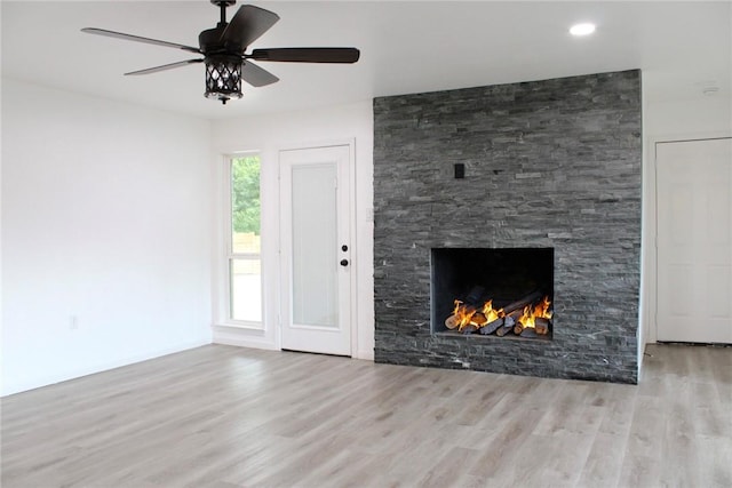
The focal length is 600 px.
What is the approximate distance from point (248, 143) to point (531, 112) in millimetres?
2878

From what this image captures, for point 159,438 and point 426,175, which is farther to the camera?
point 426,175

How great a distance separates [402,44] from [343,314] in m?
2.75

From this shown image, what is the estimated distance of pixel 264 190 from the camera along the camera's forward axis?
611cm

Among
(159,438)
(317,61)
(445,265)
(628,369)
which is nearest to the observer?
(317,61)

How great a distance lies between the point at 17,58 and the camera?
4.00m

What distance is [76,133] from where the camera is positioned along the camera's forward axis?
5020 mm

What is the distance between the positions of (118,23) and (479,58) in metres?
2.30

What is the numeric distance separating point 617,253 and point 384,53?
90.8 inches

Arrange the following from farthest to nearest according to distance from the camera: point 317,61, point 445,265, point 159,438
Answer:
point 445,265 > point 159,438 > point 317,61

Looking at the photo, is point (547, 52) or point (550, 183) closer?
point (547, 52)

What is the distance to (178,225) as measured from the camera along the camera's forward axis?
19.8 ft

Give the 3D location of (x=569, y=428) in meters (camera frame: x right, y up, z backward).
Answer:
(1.22, -1.10, -3.59)

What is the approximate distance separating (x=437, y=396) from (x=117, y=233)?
3.18 meters

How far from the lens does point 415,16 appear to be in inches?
130

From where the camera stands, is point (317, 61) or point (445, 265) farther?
point (445, 265)

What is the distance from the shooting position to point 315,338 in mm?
5855

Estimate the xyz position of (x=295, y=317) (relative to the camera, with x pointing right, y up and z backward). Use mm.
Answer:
(-703, -731, -5988)

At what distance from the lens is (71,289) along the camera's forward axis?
4.98 metres

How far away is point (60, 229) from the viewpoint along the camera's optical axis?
4.89 meters

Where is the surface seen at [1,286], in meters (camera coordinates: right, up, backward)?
(-2.72, -0.32, -4.48)

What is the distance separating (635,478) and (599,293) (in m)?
1.97

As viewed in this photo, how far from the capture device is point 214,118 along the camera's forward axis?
6.29 m
